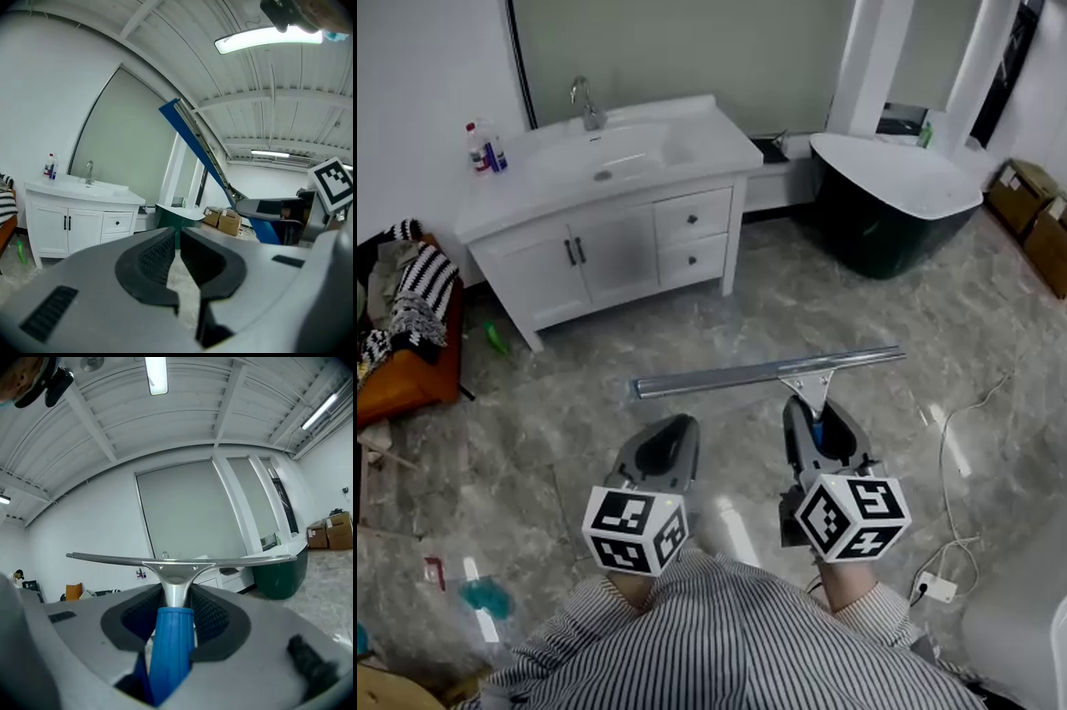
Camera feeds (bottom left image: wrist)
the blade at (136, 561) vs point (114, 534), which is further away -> point (114, 534)
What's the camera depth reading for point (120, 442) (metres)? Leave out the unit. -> 1.28
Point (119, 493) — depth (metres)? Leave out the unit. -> 1.57
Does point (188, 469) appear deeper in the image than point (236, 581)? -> yes
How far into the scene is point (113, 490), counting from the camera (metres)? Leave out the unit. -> 1.58
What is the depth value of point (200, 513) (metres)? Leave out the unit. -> 1.73
